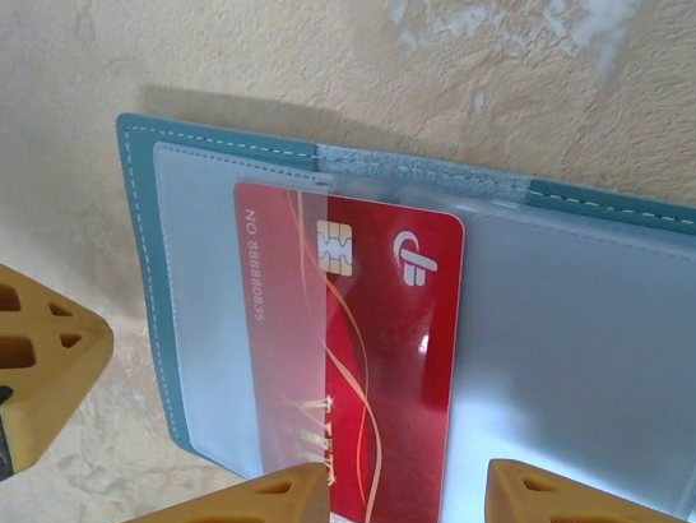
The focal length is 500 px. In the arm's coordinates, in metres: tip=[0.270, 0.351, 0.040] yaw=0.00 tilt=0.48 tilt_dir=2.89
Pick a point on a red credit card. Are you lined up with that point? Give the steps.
Red credit card: at (383, 383)
Where the gripper would land: (444, 436)
Offset right in the picture ≈ -0.014 m
Offset up in the picture ≈ 0.010 m
Picture right, in the arm's axes = (cos(yaw), sin(yaw)) = (cos(0.00), sin(0.00)) = (1.000, 0.000)
Picture up, in the arm's axes = (-sin(yaw), cos(yaw)) = (0.000, 1.000)
Move = offset right × picture right + offset up × picture up = -0.014 × (1.000, 0.000) + 0.010 × (0.000, 1.000) = (-0.014, 0.010) m
Goal = tip + move = (0.270, 0.351) + (-0.014, 0.010) = (0.256, 0.361) m
Length of the move = √((-0.014)² + 0.010²) = 0.017 m
Lined up (within 0.02 m)? 0.017 < 0.02, so yes
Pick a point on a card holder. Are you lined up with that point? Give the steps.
Card holder: at (613, 332)
Where the gripper would land: (444, 436)
Offset right in the picture ≈ 0.030 m
Offset up in the picture ≈ 0.029 m
Picture right, in the arm's axes = (cos(yaw), sin(yaw)) = (cos(0.00), sin(0.00)) = (1.000, 0.000)
Picture up, in the arm's axes = (-sin(yaw), cos(yaw)) = (0.000, 1.000)
Move = offset right × picture right + offset up × picture up = 0.030 × (1.000, 0.000) + 0.029 × (0.000, 1.000) = (0.030, 0.029) m
Goal = tip + move = (0.270, 0.351) + (0.030, 0.029) = (0.300, 0.380) m
Length of the move = √(0.030² + 0.029²) = 0.042 m
Lined up (within 0.02 m)? 0.042 ≥ 0.02, so no
